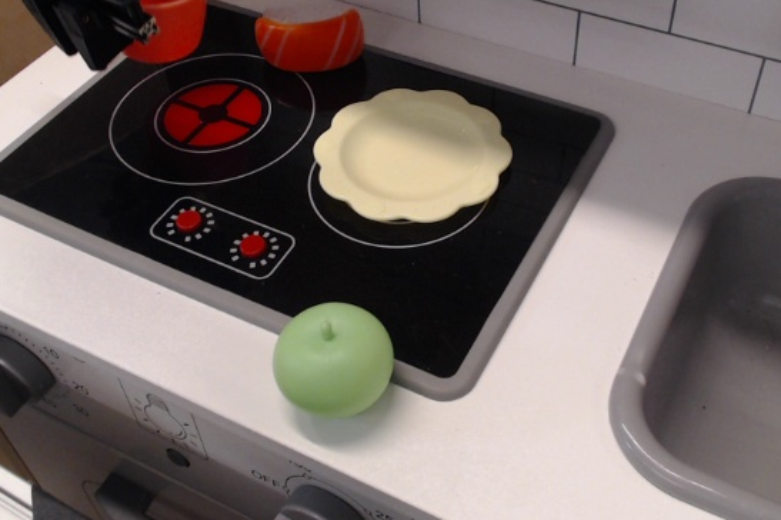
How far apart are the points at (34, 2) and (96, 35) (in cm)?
3.5
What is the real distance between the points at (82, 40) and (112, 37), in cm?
2.0
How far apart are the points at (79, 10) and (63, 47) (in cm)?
5.1
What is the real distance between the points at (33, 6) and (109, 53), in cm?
3.9
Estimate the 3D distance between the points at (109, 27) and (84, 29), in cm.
1.1
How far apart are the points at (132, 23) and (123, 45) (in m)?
0.048
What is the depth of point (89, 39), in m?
0.402
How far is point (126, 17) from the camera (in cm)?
39.6
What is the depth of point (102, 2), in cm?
37.7
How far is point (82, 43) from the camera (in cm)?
41.1
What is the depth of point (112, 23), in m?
0.396
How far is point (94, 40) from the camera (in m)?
0.403
